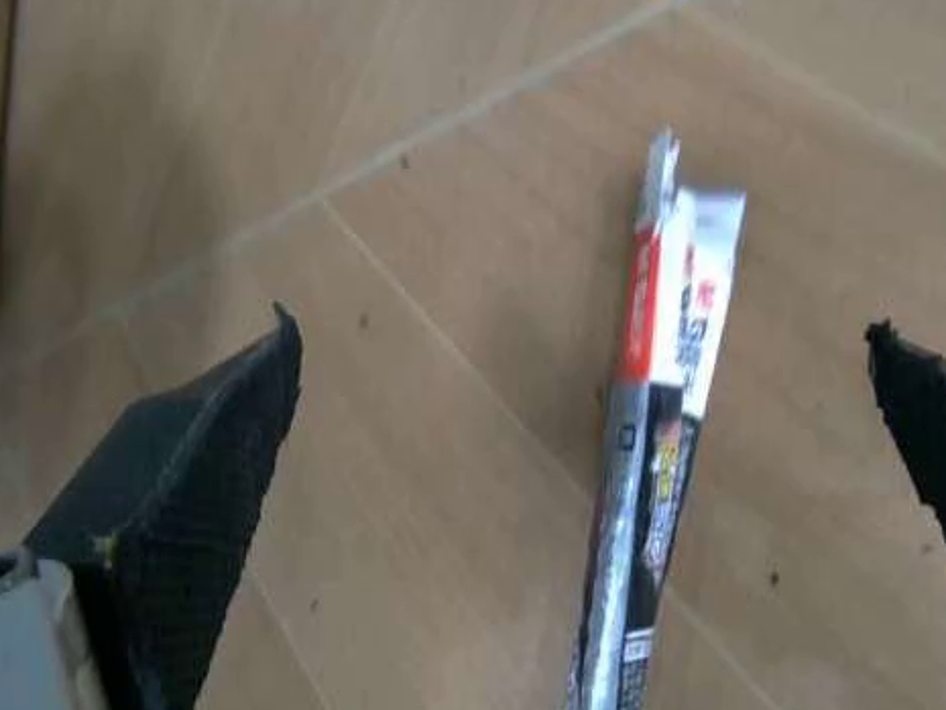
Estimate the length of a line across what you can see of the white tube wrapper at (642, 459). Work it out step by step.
True span ≈ 3.2 cm
Opposite edges: (602, 453), (693, 468)
Span in the image = √((693 - 602)² + (468 - 453)²) = 92 px
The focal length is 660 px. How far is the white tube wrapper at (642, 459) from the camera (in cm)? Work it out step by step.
Distance from the camera = focal length · true span / span in the image = 660 · 3.2 / 92 = 23.0 cm
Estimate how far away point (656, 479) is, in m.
0.225
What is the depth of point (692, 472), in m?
0.242
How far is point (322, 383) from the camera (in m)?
0.341
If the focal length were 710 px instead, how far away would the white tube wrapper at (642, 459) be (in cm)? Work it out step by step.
Distance from the camera = focal length · true span / span in the image = 710 · 3.2 / 92 = 24.7 cm
